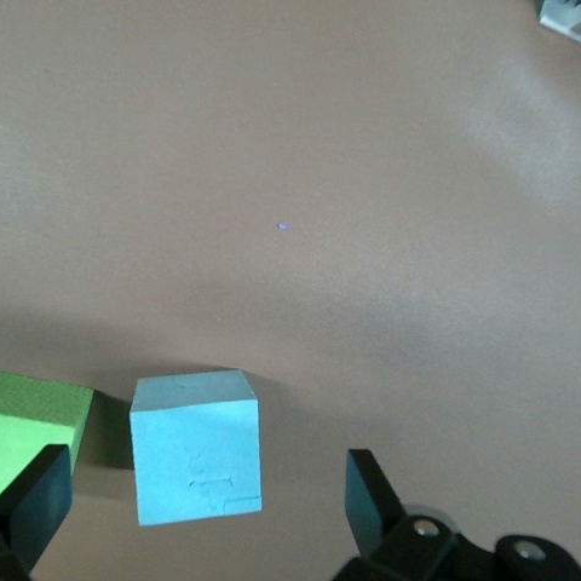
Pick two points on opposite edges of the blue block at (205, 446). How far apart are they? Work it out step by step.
Physical size ~ 6.0 cm
Endpoints: (134, 452), (258, 442)
Size in the image = sqrt((258 - 134)**2 + (452 - 442)**2) = 124 px
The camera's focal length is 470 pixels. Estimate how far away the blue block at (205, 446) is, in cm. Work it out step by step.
Depth = focal length * physical size / size in the image = 470 * 6.0 / 124 = 22.7 cm
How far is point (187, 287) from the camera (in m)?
0.275
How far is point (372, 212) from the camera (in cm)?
28.7
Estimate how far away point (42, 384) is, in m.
0.261
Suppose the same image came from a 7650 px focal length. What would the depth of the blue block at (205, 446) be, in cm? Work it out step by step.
Depth = focal length * physical size / size in the image = 7650 * 6.0 / 124 = 370.2 cm
